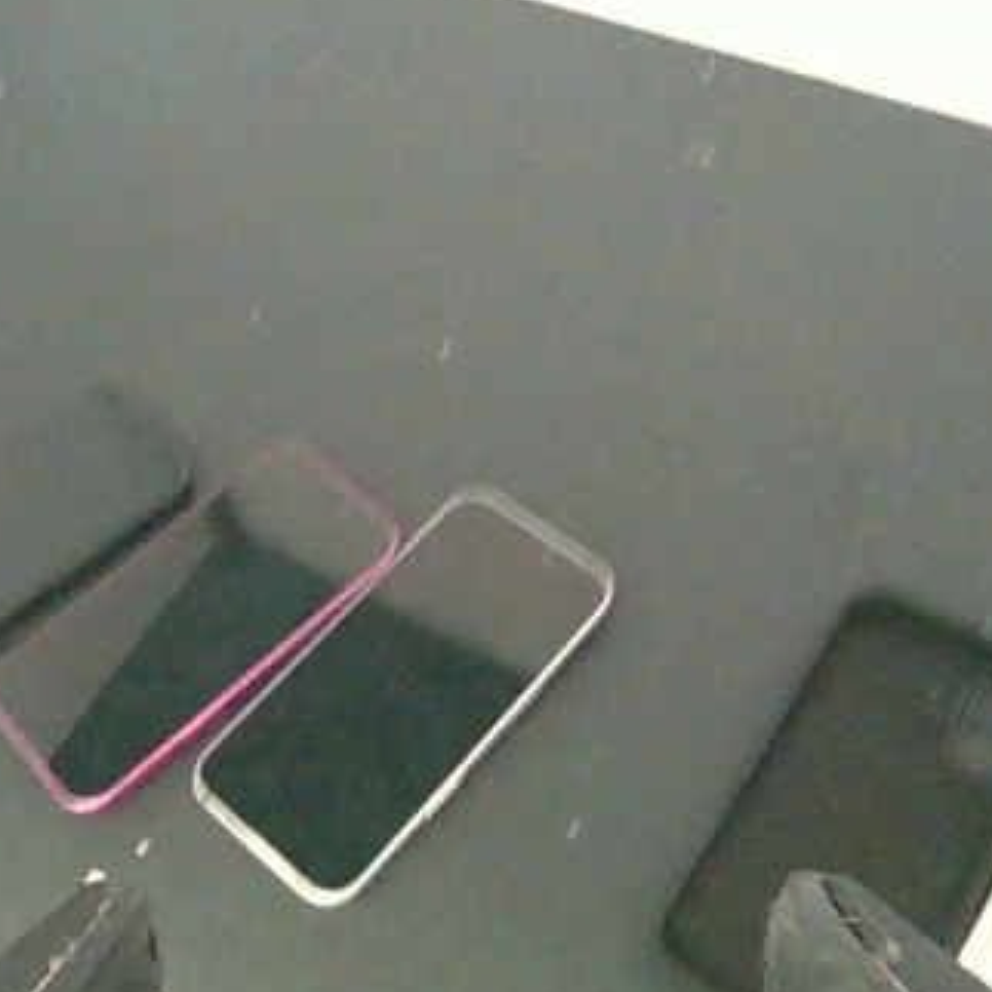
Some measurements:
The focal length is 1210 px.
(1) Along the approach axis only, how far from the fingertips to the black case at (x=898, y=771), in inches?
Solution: 9.2 in
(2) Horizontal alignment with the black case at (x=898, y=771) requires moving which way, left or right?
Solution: right
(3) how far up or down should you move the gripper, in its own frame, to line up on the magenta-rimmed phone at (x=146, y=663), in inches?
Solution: down by 6.2 in
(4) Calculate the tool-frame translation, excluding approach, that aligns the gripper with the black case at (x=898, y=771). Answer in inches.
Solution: right by 5.5 in and down by 6.4 in
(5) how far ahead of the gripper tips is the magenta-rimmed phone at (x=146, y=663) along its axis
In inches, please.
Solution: 11.2 in
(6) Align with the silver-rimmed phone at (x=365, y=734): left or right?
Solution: left
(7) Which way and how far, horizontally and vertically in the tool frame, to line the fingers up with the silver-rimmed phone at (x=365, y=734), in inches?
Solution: left by 1.2 in and down by 6.5 in
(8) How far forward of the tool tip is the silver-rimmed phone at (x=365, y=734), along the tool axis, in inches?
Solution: 10.0 in
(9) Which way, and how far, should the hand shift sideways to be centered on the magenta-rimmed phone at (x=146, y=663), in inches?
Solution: left by 4.2 in
